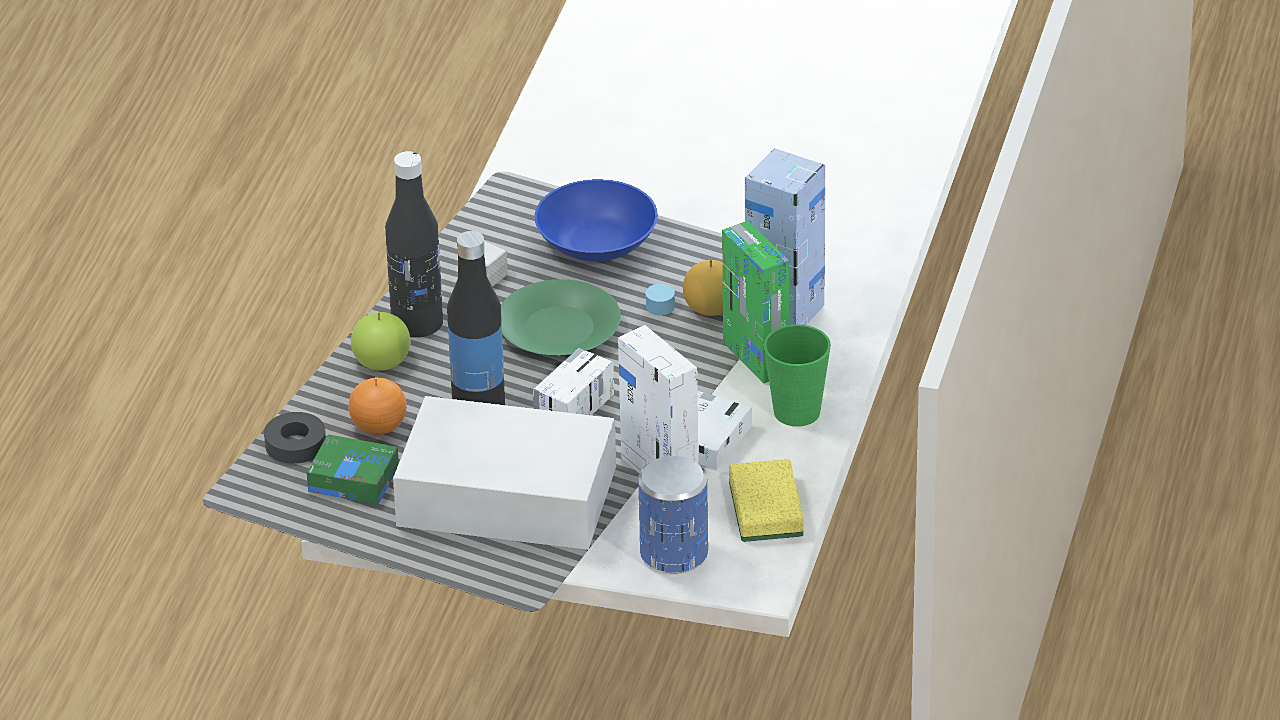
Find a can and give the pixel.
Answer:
(673, 514)

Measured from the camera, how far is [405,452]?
5.279m

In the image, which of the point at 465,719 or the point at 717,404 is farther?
the point at 465,719

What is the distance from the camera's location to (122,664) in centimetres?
602.0

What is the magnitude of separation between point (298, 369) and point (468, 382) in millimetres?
1111

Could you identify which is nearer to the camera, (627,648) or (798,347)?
(798,347)

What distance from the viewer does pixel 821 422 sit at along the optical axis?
5419 millimetres

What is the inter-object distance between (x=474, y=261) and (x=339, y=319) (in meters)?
1.270

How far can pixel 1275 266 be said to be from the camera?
6.618 metres

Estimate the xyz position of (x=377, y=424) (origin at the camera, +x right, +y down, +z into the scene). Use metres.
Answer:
(-0.292, 0.072, 5.381)

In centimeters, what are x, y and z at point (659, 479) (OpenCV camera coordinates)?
(2.1, 12.8, 517.4)

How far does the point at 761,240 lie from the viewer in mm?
5415

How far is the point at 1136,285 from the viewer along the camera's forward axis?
6463 mm

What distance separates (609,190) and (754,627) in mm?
743

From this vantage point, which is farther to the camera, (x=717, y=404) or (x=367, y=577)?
(x=367, y=577)

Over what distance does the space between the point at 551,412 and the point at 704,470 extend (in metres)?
0.226

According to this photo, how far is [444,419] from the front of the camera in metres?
5.322

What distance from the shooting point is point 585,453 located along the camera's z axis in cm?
527.2
